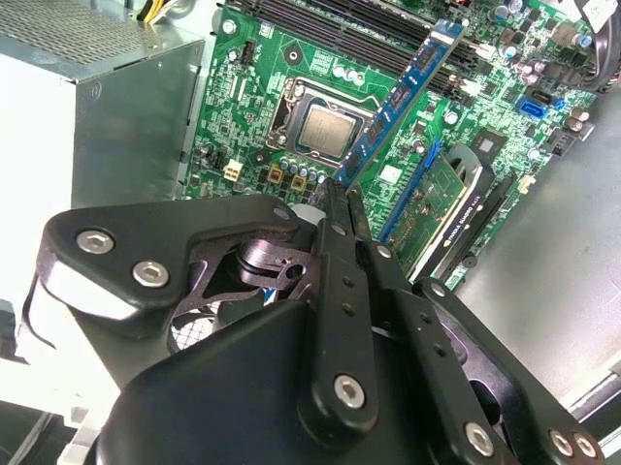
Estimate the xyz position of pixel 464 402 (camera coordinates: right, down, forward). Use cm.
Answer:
(3.0, 3.4, 7.4)

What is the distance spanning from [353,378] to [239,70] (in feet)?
0.77

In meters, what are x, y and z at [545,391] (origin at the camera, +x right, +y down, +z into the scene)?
(0.059, 0.041, 0.095)

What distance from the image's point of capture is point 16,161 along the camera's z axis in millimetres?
140

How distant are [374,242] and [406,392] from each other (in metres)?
0.06

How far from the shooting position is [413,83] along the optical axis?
0.16 meters

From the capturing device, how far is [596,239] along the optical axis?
0.727ft

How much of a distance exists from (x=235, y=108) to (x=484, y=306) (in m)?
0.24

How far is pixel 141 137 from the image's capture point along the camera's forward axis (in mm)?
199

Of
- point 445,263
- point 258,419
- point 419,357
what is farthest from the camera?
point 445,263

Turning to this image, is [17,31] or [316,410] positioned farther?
[17,31]

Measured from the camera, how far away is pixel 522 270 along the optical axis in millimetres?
272

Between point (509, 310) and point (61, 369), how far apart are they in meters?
0.28

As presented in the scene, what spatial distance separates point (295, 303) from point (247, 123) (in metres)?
0.21

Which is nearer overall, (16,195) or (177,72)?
(16,195)

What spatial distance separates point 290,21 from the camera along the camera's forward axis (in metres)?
0.23

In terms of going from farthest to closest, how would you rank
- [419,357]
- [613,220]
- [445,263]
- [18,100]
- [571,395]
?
[445,263] → [613,220] → [571,395] → [18,100] → [419,357]

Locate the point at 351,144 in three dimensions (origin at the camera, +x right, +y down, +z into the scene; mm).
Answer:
(30, -60, 271)

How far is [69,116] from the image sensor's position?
13.1 centimetres

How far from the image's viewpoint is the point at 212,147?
28.2 cm

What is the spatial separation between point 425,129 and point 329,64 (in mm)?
80

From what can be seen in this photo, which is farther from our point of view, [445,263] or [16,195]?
[445,263]

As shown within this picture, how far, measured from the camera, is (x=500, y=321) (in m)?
0.28
